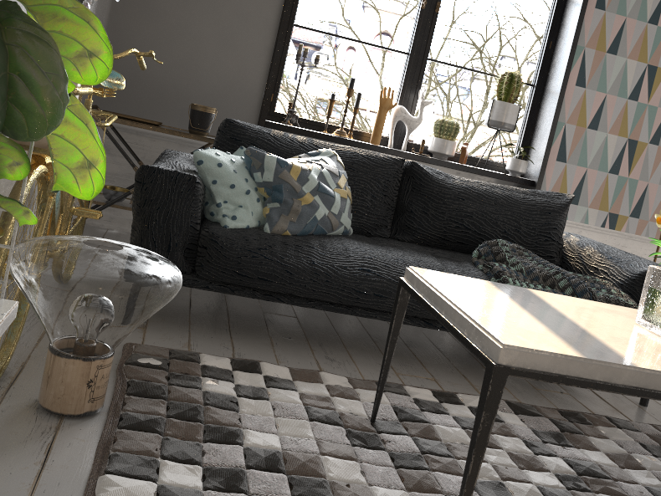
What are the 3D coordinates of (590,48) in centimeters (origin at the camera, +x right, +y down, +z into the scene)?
(163, -125, 455)

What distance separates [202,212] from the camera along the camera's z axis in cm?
292

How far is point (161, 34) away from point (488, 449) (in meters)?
2.91

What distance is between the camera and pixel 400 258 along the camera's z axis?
297 cm

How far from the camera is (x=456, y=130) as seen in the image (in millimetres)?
4579

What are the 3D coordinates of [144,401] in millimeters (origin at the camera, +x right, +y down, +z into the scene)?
(-509, 418, 2072)

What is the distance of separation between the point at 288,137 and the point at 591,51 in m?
2.34

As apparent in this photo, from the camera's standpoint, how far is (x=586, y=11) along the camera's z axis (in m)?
4.49

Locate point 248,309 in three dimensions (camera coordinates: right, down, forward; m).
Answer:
(-0.36, 0.26, 3.27)

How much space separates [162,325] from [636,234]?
3.38 metres

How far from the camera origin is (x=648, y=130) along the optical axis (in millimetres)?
4734

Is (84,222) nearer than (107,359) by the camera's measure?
No

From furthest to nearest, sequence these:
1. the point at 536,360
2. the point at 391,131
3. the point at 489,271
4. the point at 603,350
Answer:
the point at 391,131 → the point at 489,271 → the point at 603,350 → the point at 536,360

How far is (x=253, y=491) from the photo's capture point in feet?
5.74

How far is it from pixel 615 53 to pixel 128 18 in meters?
2.98

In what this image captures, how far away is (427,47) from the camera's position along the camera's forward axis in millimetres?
4556

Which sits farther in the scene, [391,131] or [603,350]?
[391,131]

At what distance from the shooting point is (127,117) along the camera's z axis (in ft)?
13.1

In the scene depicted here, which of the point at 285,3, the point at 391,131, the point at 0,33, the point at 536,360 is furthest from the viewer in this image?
the point at 391,131

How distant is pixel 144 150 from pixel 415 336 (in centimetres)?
189

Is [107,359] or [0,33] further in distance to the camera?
[107,359]

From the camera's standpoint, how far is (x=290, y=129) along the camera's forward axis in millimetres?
4320

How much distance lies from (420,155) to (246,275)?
6.89 feet
